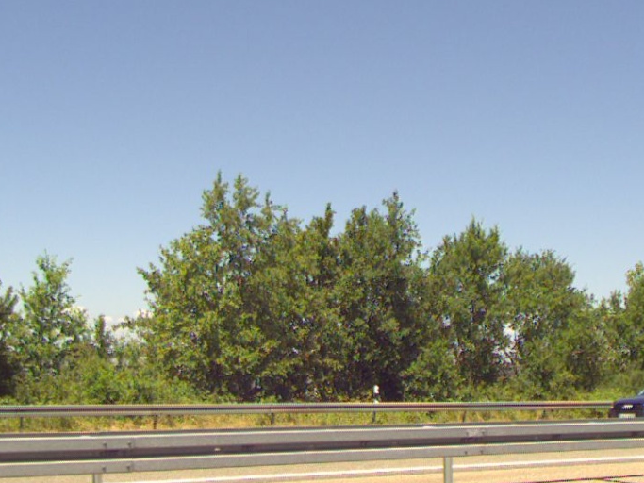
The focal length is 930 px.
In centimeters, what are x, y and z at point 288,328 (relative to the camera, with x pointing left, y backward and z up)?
(139, -3732, -340)

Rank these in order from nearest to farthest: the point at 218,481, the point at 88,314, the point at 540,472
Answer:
the point at 218,481 < the point at 540,472 < the point at 88,314

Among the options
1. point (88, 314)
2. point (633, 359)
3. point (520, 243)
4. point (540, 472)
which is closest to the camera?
point (540, 472)

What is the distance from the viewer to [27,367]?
93.7 ft

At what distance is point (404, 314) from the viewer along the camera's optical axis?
41.4 m

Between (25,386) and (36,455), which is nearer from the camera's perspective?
(36,455)

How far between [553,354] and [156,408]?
762 inches

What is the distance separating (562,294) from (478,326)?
526 cm

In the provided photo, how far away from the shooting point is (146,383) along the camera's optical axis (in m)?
30.1

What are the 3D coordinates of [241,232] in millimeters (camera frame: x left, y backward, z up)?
(3066, -35288, 309)

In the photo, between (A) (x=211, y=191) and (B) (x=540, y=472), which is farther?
(A) (x=211, y=191)

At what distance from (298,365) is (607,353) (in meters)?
16.9

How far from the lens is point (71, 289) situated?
3541 cm

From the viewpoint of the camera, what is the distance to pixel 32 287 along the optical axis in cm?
3408

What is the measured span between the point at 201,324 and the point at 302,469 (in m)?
22.7

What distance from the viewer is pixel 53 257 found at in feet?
115

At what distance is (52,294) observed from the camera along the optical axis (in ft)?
115

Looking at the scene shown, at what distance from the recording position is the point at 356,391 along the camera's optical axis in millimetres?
36528

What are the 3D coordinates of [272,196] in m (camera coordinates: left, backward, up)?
(1.89, -35.07, 1.56)

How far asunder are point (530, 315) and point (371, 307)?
30.2ft

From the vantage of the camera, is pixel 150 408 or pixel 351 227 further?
pixel 351 227

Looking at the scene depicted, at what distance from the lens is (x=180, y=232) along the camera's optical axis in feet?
115

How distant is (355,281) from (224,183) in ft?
21.0
